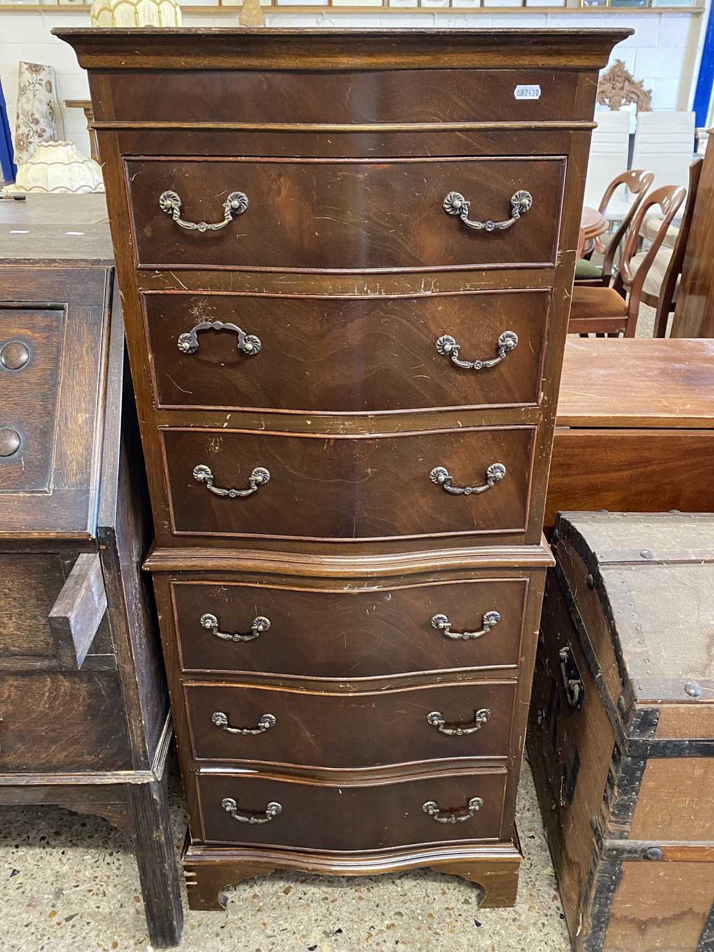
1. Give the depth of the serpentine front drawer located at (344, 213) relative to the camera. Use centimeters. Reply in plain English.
The serpentine front drawer located at (344, 213) is at a depth of 126.5 centimeters.
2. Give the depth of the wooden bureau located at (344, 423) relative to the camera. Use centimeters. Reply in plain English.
The wooden bureau located at (344, 423) is at a depth of 137.2 centimeters.
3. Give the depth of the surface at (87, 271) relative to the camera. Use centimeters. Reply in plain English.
The surface at (87, 271) is at a depth of 137.7 centimeters.
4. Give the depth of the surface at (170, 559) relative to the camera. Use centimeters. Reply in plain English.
The surface at (170, 559) is at a depth of 146.6 centimeters.
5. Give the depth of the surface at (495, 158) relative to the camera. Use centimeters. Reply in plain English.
The surface at (495, 158) is at a depth of 125.5 centimeters.
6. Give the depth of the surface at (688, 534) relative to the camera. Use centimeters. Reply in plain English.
The surface at (688, 534) is at a depth of 165.8 centimeters.
